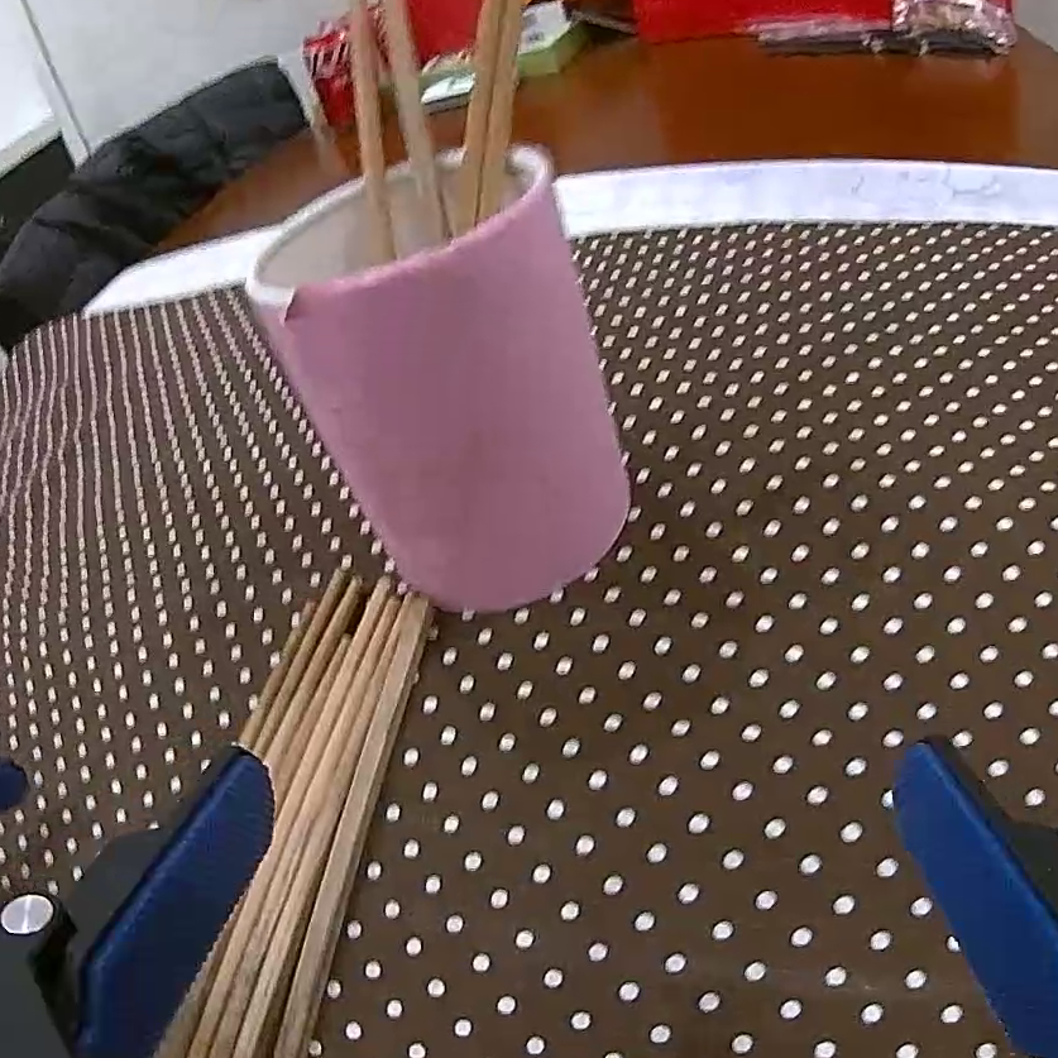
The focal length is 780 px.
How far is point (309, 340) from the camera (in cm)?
16.0
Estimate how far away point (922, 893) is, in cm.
14.6
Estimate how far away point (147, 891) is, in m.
0.07
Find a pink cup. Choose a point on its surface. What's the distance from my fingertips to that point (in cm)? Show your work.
Where the fingertips would meet: pixel (590, 744), depth ≈ 12.9 cm
Pink cup: pixel (443, 373), depth ≈ 17.0 cm
Forward = object depth - fingertip depth = 17.0 - 12.9 = 4.1 cm
Right of the fingertips ≈ -3.2 cm
Down from the fingertips ≈ -7.1 cm
Total distance = √(forward² + right² + down²) = √(4.1² + (-3.2)² + (-7.1)²) = 8.8 cm
